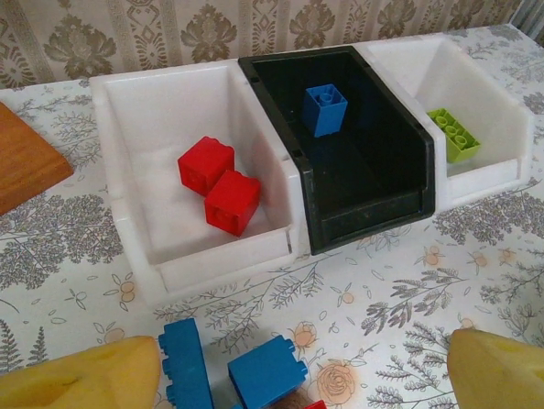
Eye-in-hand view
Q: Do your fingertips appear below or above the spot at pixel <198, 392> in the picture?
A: above
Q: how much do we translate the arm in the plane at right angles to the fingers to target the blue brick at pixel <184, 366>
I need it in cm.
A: left: 6.9, then down: 10.0
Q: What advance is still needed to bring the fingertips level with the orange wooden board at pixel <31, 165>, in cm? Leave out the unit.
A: 21.7
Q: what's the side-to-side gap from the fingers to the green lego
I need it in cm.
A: right: 17.3
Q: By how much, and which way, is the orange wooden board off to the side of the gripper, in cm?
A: left: 22.5
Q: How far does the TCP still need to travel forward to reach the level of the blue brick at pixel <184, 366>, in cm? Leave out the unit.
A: 8.4
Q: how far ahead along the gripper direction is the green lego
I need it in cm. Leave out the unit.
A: 30.3
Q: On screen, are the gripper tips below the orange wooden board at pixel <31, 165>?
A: yes
